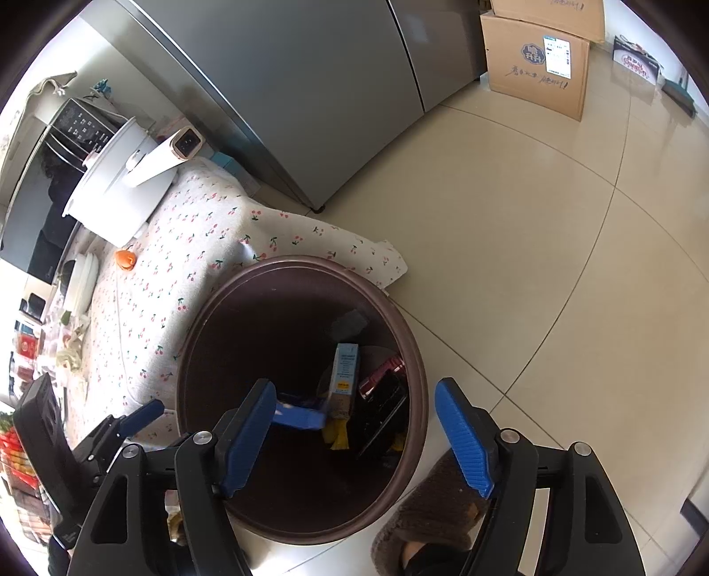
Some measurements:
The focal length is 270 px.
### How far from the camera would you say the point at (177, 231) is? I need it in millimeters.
Roughly 308 millimeters.

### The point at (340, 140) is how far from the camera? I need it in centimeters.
Roughly 48.1 centimeters.

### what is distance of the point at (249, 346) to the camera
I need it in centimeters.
Roughly 32.0 centimeters.

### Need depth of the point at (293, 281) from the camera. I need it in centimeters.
Roughly 26.1 centimeters.

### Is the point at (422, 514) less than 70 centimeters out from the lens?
Yes.

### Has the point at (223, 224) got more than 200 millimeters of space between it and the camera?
Yes.

